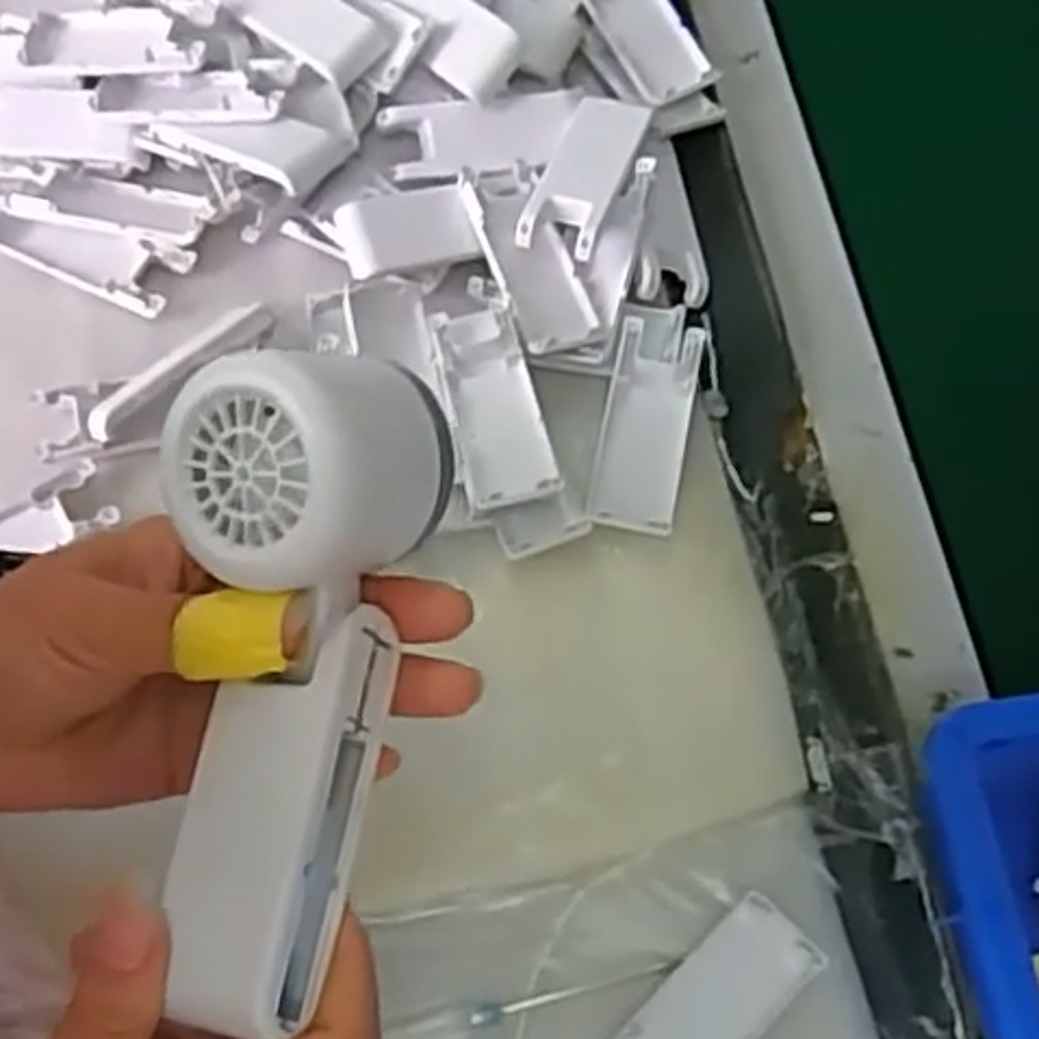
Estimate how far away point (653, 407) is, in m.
0.549
